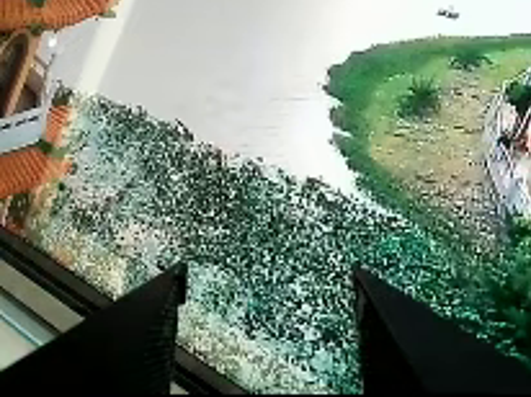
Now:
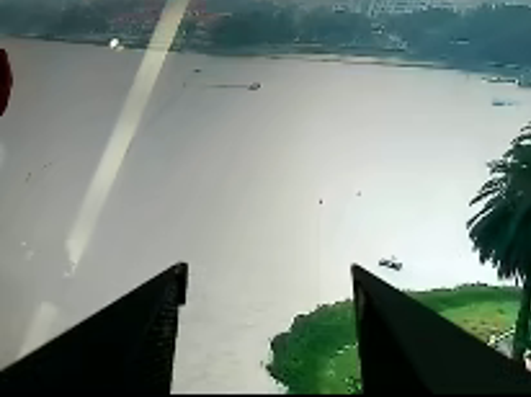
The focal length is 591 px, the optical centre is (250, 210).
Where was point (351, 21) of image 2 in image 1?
out of view
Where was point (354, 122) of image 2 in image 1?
out of view
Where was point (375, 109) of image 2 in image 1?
out of view
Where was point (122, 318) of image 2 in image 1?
on the gripper
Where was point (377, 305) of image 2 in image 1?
on the gripper
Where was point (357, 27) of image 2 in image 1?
out of view
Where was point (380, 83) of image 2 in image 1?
out of view
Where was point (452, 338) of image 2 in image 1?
on the gripper
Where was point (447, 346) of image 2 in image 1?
on the gripper
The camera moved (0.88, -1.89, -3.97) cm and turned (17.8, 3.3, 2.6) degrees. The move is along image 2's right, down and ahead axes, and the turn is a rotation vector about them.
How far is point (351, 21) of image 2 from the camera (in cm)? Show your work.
Match in image 1: out of view, so can't triangulate
Estimated depth ≈ 65.4 cm
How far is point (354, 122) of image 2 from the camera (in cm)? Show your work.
Match in image 1: out of view, so can't triangulate
Estimated depth ≈ 59.2 cm
